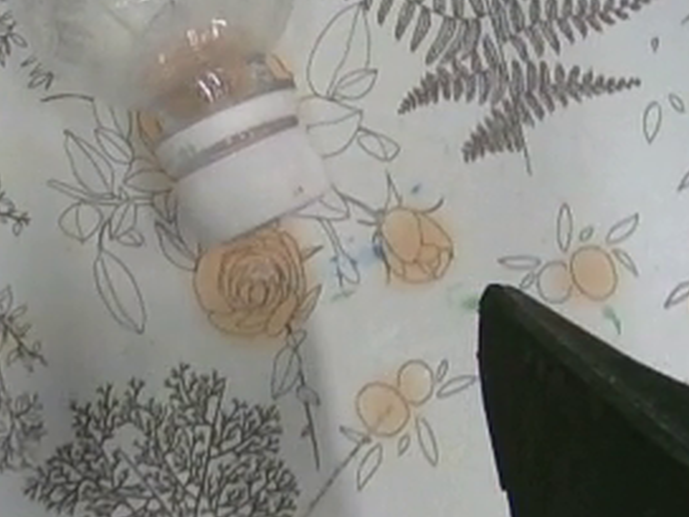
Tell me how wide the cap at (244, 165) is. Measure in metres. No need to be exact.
0.03 metres
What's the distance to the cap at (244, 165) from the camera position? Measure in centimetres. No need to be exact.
19 centimetres
